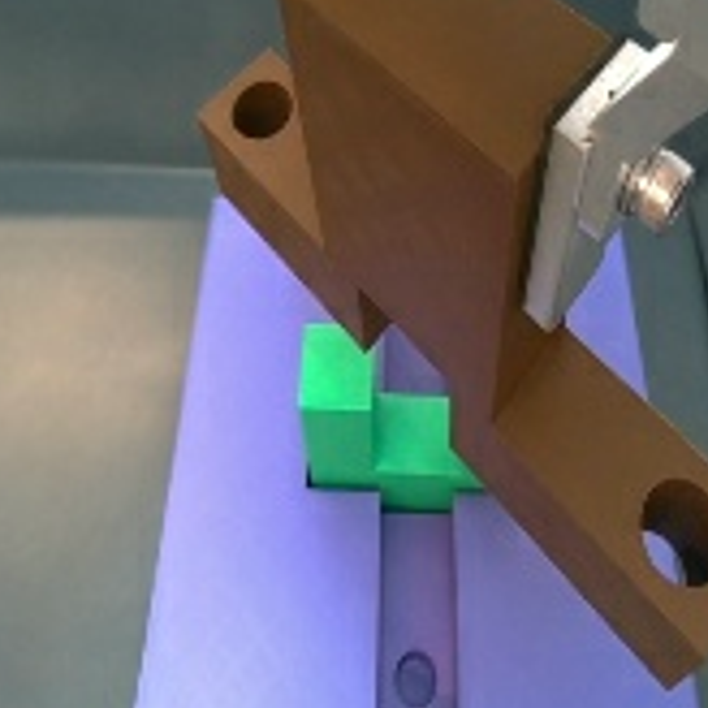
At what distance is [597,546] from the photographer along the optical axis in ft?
0.505

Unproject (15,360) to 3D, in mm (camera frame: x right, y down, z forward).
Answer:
(-199, 2, 411)

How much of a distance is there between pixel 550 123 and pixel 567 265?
0.021m

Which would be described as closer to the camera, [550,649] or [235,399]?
[550,649]

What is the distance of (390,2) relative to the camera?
0.124 meters

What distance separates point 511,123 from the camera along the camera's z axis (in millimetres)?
109

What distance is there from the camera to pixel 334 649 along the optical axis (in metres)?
0.288

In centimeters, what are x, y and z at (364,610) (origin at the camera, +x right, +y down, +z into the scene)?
(0.5, 8.2, 29.4)

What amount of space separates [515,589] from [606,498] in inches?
5.78

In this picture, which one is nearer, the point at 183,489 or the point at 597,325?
the point at 183,489

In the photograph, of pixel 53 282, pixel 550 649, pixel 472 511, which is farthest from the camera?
pixel 53 282

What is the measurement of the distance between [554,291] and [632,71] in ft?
0.106

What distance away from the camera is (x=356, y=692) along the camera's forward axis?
0.281 meters

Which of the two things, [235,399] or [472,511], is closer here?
[472,511]

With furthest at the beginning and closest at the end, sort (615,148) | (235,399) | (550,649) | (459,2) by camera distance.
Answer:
(235,399) > (550,649) > (459,2) > (615,148)

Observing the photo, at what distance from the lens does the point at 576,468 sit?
6.30 inches

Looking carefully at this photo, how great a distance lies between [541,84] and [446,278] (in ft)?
0.127

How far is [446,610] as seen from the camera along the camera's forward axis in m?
0.312

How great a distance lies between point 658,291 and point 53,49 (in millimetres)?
398

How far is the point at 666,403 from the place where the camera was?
15.13 inches

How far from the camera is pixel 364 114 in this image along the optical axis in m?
0.132

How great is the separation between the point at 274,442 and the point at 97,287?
173 mm

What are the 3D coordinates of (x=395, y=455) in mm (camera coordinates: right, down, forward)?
(19, 35, 310)
